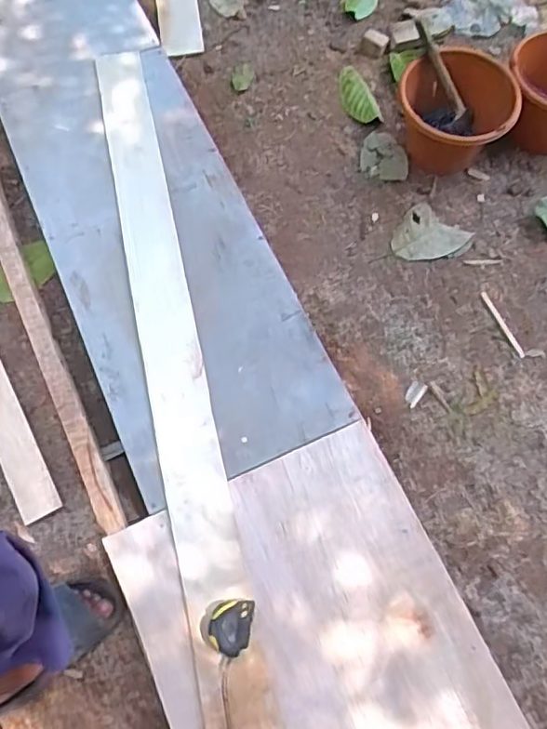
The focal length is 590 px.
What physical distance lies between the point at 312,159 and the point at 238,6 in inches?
20.66

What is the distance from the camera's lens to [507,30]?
5.023 feet

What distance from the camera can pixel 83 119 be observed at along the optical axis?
1.282 metres

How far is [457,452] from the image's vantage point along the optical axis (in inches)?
43.52

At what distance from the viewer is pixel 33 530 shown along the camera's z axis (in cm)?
104.2

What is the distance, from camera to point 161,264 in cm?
112.5

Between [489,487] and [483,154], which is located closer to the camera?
[489,487]

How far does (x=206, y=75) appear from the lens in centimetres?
143.9

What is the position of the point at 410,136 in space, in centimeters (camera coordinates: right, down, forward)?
(31.6, -52.6, 135.1)

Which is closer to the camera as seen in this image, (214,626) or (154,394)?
(214,626)

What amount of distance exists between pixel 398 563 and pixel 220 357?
1.539 feet

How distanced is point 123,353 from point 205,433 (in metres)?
0.217

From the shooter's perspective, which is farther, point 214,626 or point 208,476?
point 208,476

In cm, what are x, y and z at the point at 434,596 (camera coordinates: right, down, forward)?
(25.6, 36.8, 93.0)

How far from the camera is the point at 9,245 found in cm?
118.7

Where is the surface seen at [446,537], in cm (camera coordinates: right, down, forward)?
(31.0, 31.1, 105.2)

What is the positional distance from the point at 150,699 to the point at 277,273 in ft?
2.551

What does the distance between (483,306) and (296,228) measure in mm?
429

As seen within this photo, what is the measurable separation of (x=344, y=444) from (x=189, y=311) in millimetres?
382

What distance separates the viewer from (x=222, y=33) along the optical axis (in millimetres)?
1492

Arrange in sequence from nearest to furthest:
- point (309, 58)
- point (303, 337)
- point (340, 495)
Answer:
point (340, 495)
point (303, 337)
point (309, 58)

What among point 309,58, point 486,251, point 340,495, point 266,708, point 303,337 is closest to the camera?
point 266,708

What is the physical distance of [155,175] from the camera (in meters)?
1.167
